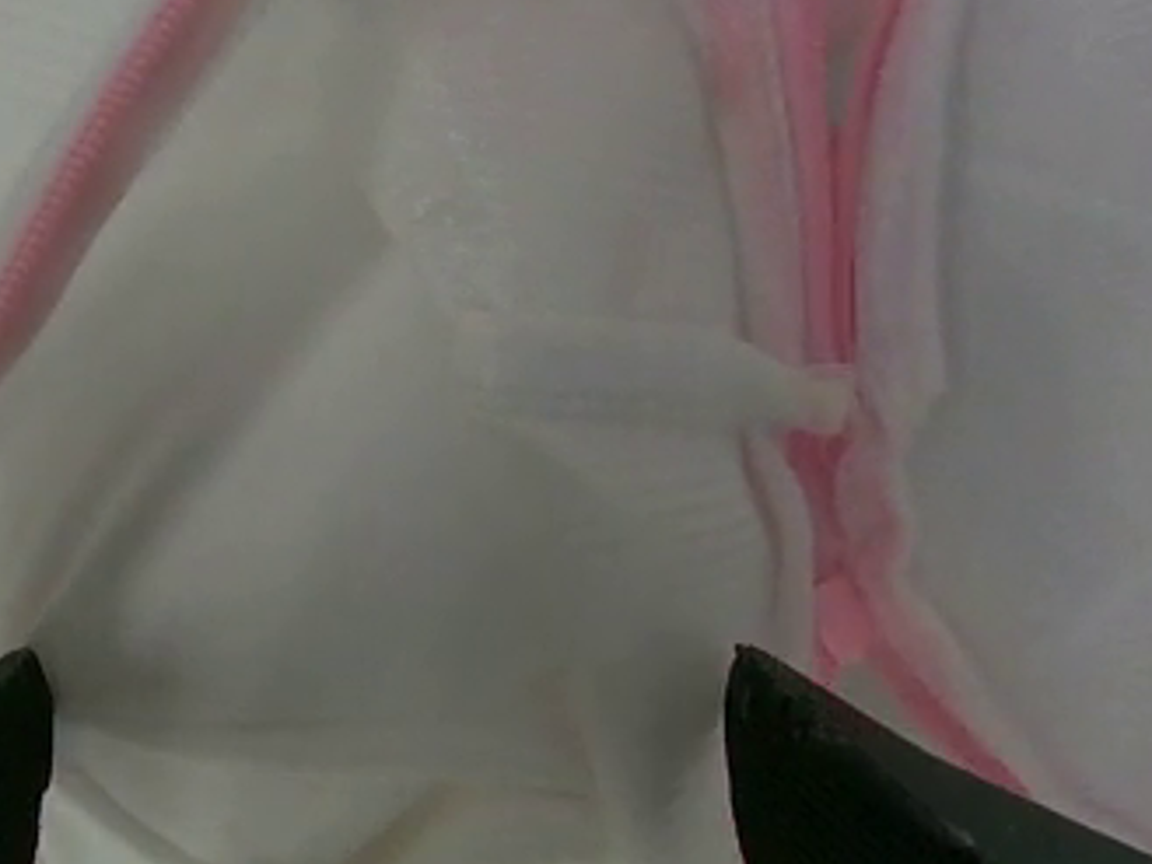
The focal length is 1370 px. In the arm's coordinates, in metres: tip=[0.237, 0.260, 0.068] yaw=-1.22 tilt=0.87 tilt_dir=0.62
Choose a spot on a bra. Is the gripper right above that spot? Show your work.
Bra: pixel (407, 491)
Spot straight below the gripper: (404, 671)
Gap right in the image ≈ 0.000 m
Gap up in the image ≈ 0.021 m
Image right, in the arm's axes = (cos(yaw), sin(yaw)) = (cos(-1.22), sin(-1.22)) = (0.344, -0.939)
Image up, in the arm's axes = (-sin(yaw), cos(yaw)) = (0.939, 0.344)
Move = gap right × image right + gap up × image up = 0.000 × (0.344, -0.939) + 0.021 × (0.939, 0.344) = (0.020, 0.007) m
Goal = tip + move = (0.237, 0.260) + (0.020, 0.007) = (0.257, 0.267) m
Distance to move = √(0.020² + 0.007²) = 0.021 m
Lined up (within 0.02 m)? 0.021 ≥ 0.02, so no
